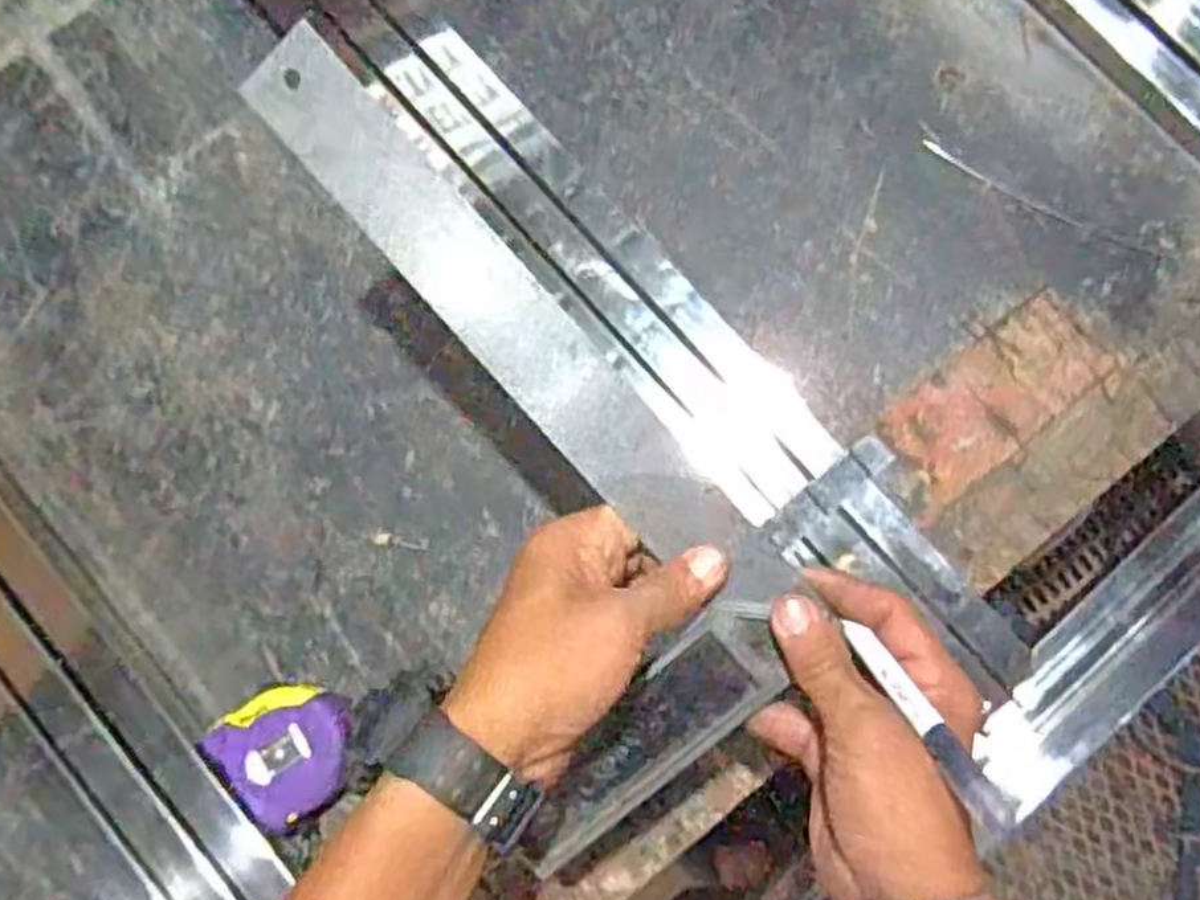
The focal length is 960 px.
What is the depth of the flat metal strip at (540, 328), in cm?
41.5
